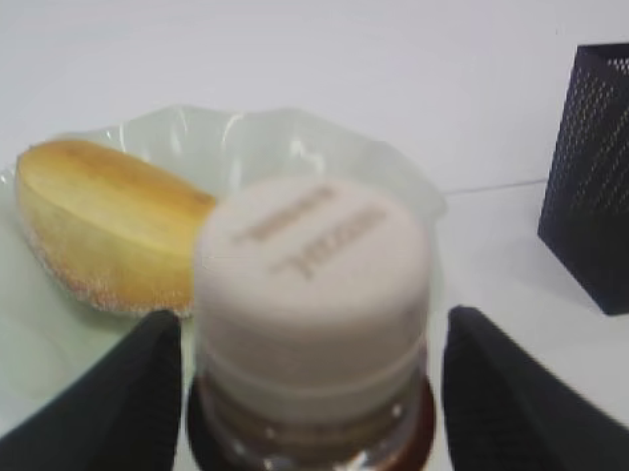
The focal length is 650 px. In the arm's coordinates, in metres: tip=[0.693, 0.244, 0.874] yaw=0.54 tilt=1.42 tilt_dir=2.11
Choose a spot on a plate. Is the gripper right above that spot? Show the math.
Plate: pixel (48, 337)
Where the gripper would land: (312, 356)
Error right in the picture ≈ -0.108 m
Error up in the picture ≈ 0.125 m
Picture right, in the arm's axes = (cos(yaw), sin(yaw)) = (cos(0.54), sin(0.54)) = (0.858, 0.514)
Picture up, in the arm's axes = (-sin(yaw), cos(yaw)) = (-0.514, 0.858)
Move = error right × picture right + error up × picture up = -0.108 × (0.858, 0.514) + 0.125 × (-0.514, 0.858) = (-0.157, 0.052) m
Target = tip + move = (0.693, 0.244) + (-0.157, 0.052) = (0.536, 0.296) m
Distance to move = √((-0.157)² + 0.052²) = 0.165 m
Lined up (within 0.02 m)? 0.165 ≥ 0.02, so no
